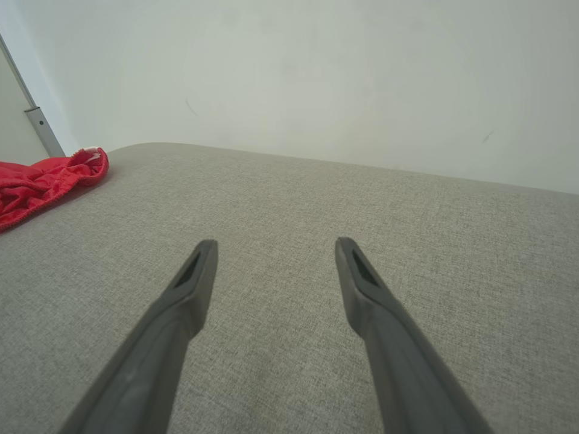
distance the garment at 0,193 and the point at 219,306 ~11.8 in.
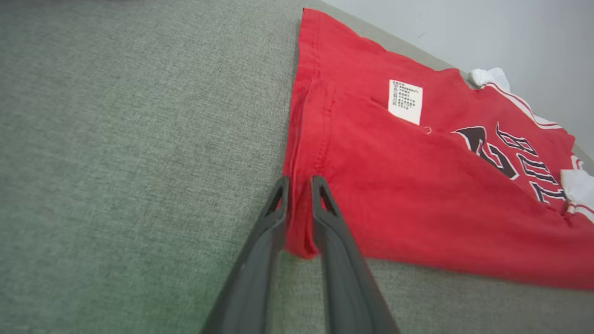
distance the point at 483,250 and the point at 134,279 ~7.4 in.
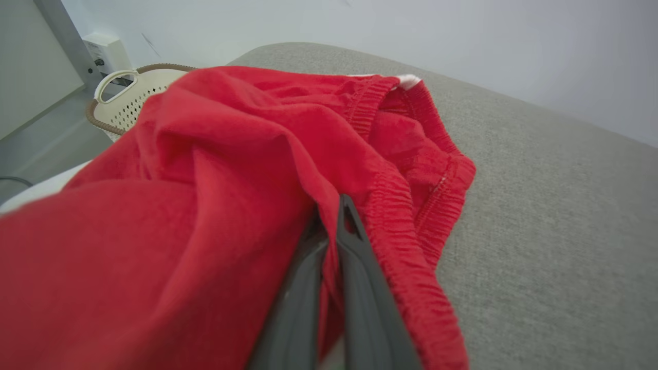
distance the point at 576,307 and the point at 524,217 ~1.6 in.
